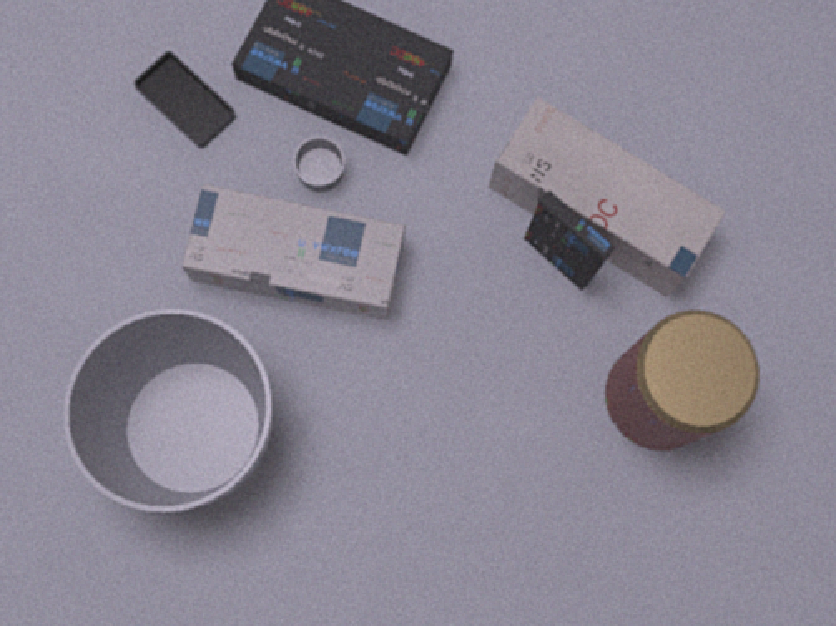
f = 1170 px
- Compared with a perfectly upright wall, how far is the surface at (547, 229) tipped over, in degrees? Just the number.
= 0
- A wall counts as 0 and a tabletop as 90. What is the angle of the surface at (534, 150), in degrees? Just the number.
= 90
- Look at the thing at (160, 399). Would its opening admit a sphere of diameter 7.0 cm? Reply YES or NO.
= YES
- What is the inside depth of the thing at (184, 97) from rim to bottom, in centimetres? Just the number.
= 0.8
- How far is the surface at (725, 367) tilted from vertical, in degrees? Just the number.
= 90
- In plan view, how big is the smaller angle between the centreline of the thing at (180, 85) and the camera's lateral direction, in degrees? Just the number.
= 43
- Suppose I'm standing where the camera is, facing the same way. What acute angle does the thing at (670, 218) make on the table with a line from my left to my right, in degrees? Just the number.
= 33
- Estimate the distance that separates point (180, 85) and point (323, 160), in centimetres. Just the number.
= 11.4
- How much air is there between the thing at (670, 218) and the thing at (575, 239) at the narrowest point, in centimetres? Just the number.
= 0.8
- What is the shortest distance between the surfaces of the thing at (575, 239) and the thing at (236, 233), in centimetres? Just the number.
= 8.2
